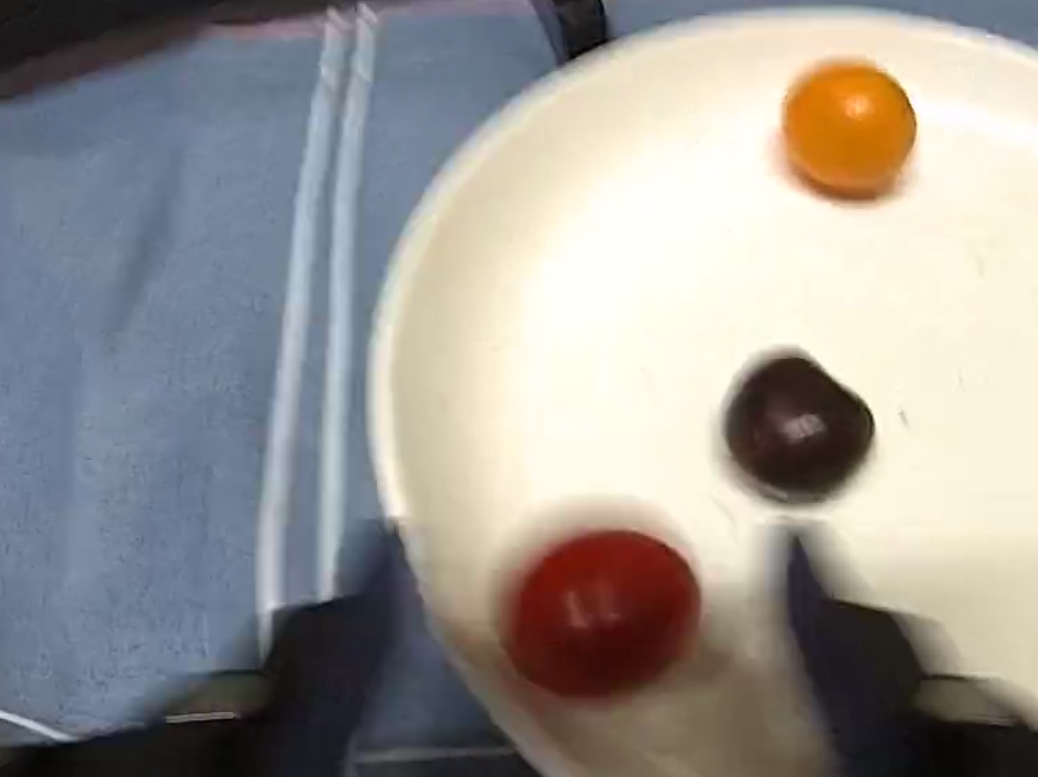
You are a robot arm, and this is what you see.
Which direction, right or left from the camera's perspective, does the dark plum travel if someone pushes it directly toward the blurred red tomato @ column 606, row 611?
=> left
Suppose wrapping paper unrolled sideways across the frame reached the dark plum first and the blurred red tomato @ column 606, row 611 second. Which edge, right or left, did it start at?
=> right
